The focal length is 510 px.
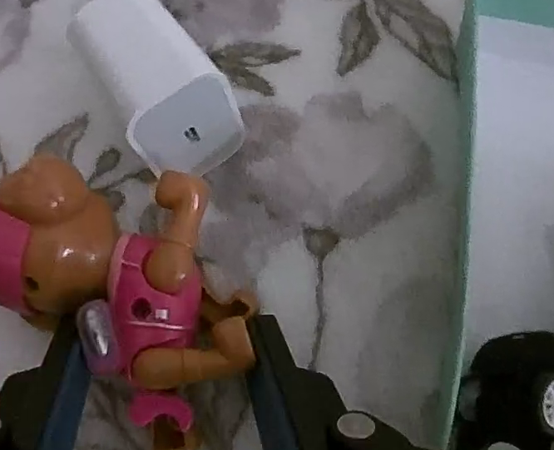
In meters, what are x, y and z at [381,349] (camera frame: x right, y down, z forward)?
(0.028, 0.032, 0.128)

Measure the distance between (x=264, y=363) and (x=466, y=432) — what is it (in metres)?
0.052

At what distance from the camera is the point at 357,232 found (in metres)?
0.138

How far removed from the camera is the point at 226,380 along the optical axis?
128mm

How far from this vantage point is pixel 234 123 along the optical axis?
0.134m

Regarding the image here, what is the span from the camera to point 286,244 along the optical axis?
0.453 ft

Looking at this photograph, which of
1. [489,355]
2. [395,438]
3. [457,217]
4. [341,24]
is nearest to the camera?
[395,438]

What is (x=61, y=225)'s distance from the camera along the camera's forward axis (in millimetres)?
102

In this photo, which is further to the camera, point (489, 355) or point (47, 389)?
point (489, 355)

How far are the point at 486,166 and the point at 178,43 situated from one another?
90 mm

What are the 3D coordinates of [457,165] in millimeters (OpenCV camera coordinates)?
(53, -16, 142)

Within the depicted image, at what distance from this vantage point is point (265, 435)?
94mm

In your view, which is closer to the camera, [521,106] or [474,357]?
[474,357]

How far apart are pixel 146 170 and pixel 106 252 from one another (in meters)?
0.046

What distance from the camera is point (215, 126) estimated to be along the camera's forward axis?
0.129 meters

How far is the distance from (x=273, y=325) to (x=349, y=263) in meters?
0.033

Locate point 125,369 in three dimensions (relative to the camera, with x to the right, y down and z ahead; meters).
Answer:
(-0.031, 0.031, 0.103)

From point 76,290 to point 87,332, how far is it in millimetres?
10

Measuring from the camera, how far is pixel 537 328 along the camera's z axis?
123 millimetres

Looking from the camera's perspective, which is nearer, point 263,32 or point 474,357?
point 474,357

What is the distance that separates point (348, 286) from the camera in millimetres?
133

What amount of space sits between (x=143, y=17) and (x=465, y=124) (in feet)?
0.292

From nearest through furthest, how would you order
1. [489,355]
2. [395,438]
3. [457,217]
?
[395,438] → [489,355] → [457,217]
